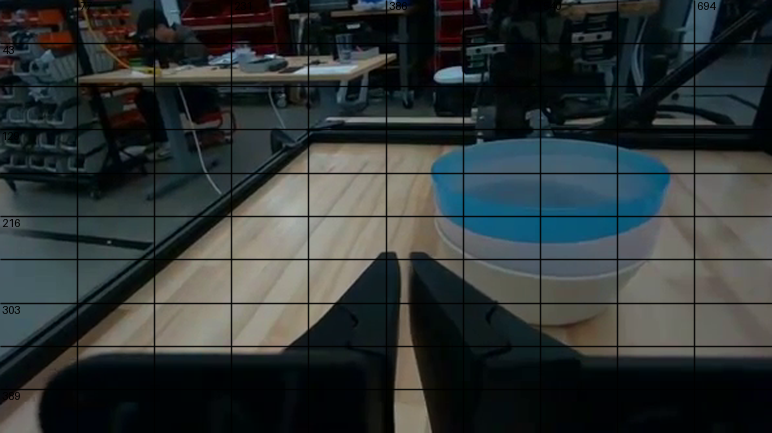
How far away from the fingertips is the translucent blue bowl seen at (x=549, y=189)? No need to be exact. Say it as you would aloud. Thirty-three centimetres
